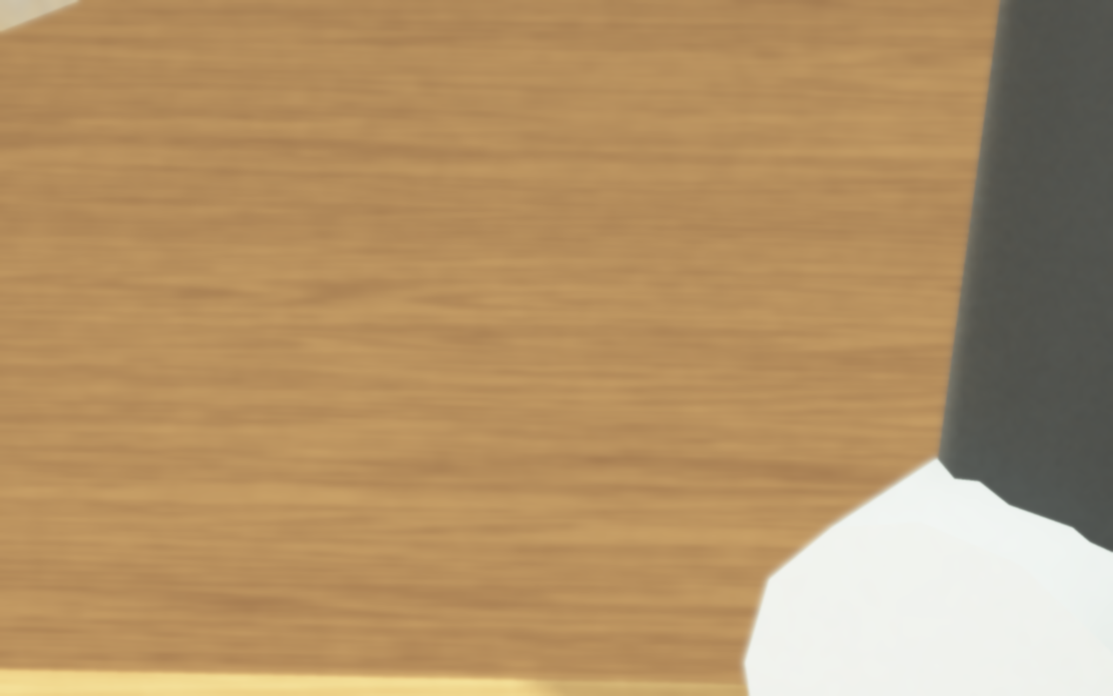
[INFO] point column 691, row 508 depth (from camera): 2.147 m.
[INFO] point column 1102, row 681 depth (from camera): 0.475 m.
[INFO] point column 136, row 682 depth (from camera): 0.846 m.
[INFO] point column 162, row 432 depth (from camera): 2.230 m.
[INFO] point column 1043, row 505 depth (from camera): 0.487 m.
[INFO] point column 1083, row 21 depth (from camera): 0.451 m.
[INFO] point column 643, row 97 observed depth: 2.699 m.
